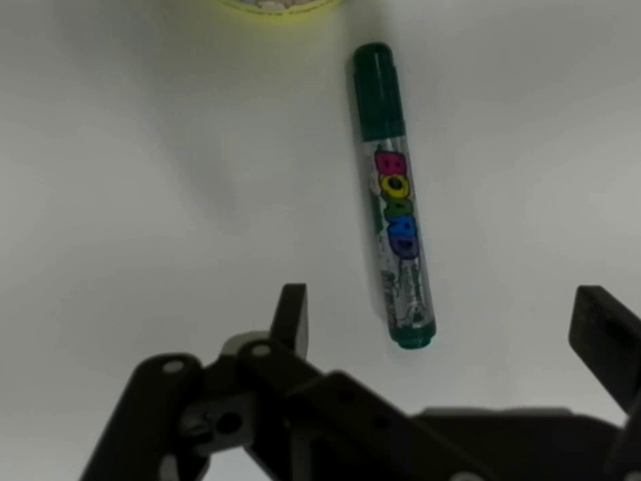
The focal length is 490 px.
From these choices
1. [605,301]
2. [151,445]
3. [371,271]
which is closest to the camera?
[151,445]

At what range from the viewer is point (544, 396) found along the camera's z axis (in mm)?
223

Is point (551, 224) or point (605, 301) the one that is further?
point (551, 224)

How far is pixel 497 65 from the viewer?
0.189 metres

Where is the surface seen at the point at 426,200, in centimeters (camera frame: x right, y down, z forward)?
(4.4, -1.6, 20.1)

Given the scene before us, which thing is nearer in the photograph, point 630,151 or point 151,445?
point 151,445

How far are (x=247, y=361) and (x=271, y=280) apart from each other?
0.096 m

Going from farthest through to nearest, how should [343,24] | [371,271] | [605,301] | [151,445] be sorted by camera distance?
[371,271]
[343,24]
[605,301]
[151,445]

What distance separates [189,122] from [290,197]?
0.156ft

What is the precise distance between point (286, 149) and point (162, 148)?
48 millimetres

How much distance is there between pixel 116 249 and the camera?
20.4 cm

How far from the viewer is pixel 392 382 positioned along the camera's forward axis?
0.719 ft

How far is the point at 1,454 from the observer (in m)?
0.224

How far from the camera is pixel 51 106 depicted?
0.191m

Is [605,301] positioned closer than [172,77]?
Yes

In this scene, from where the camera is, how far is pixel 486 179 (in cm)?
20.0

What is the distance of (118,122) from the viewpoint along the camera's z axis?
0.193 metres

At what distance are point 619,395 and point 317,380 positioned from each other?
88mm

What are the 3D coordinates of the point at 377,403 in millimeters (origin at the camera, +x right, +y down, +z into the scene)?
(10, 30, 89)

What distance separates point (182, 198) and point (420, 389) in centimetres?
13.2

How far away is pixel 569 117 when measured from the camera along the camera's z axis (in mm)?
194

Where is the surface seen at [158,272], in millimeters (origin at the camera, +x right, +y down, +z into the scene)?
(-66, 13, 207)

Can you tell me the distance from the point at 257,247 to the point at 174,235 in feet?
0.109
